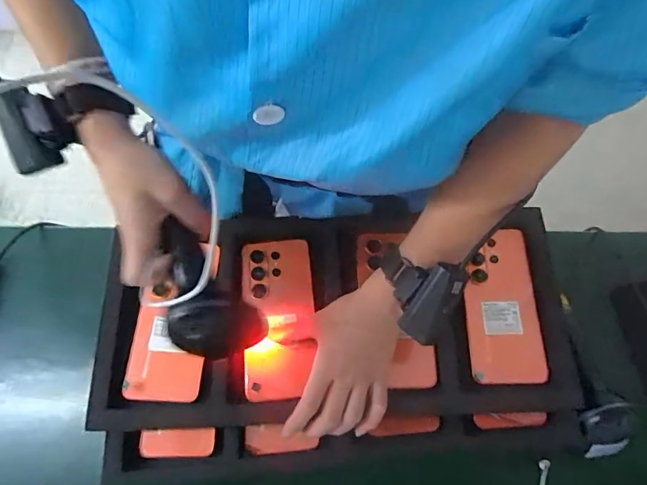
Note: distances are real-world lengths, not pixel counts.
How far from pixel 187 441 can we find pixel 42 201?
4.035 feet

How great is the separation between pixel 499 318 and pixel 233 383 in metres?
0.289

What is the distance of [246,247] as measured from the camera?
1.655ft

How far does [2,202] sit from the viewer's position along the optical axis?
55.38 inches

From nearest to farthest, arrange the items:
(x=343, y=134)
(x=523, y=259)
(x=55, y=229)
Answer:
(x=343, y=134)
(x=523, y=259)
(x=55, y=229)

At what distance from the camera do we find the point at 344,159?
0.298m

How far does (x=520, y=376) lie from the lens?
0.447 m

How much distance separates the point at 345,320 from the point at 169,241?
17.8cm

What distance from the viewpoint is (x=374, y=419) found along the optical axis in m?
0.421

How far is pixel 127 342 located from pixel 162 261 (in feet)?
0.492

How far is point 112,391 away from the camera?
17.53 inches

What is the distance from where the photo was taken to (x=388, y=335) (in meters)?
0.431

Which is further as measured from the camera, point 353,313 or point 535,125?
point 353,313

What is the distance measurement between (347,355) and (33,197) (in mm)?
1371

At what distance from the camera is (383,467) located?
45.0cm

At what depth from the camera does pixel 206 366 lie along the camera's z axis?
1.511 ft

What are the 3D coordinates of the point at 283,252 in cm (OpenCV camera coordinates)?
(-4.6, 1.2, 50.5)

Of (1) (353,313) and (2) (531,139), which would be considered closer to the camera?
(2) (531,139)

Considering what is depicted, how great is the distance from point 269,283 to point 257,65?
290mm

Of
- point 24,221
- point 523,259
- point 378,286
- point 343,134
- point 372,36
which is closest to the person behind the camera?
point 372,36

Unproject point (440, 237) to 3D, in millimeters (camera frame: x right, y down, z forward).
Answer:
(103, -5, 386)

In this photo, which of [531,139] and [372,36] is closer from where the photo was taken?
[372,36]

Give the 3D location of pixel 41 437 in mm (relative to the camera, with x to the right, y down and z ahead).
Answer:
(-349, 241, 554)
